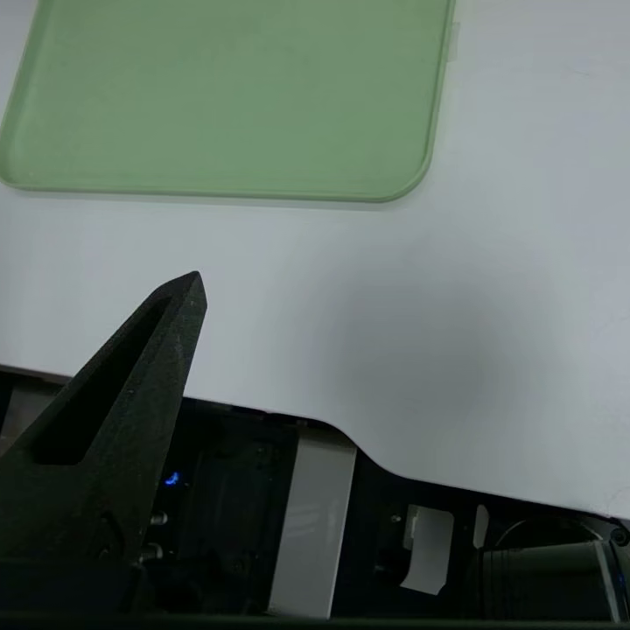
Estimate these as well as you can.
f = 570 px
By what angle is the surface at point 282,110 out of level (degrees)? 1°
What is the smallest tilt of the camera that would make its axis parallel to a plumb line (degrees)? 25°
